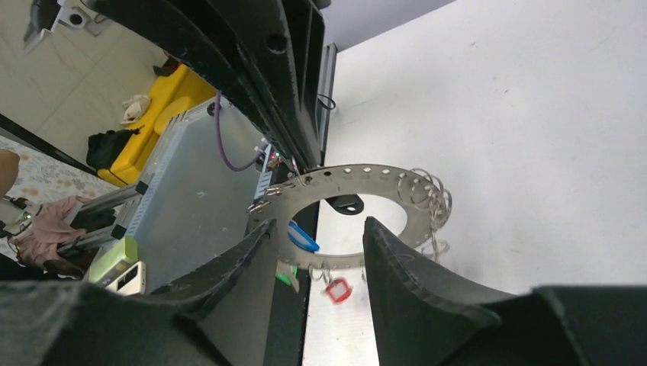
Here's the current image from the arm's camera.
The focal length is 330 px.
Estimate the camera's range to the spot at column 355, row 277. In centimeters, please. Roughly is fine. 38cm
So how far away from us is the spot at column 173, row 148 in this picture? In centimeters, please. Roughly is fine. 87cm
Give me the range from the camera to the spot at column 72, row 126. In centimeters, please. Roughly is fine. 231cm
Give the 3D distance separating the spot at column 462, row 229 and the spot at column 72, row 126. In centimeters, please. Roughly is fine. 279cm
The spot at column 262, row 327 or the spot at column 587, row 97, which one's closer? The spot at column 262, row 327
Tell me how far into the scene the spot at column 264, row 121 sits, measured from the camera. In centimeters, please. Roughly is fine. 15cm
